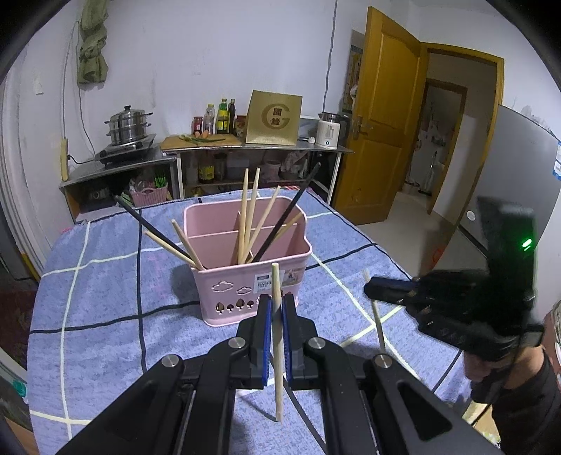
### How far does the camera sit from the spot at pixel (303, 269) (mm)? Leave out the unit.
275

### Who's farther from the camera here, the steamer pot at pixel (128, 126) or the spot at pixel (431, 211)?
spot at pixel (431, 211)

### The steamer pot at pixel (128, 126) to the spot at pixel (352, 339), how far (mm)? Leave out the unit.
1346

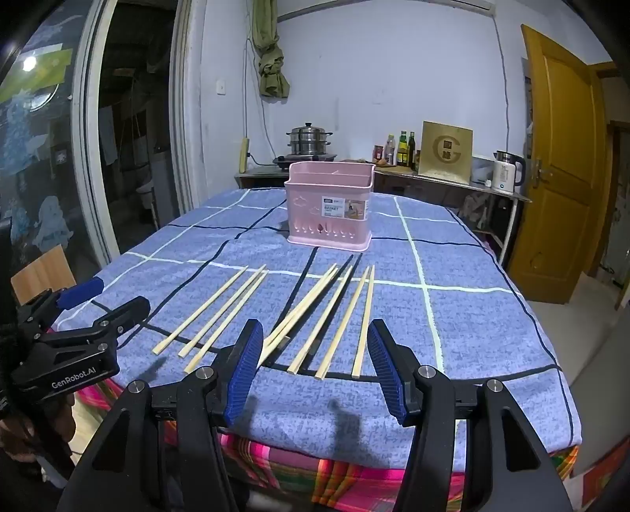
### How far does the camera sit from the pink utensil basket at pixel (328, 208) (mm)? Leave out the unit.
392

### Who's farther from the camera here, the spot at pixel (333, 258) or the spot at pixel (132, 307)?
spot at pixel (333, 258)

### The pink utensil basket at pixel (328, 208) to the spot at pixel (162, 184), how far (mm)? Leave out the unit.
1914

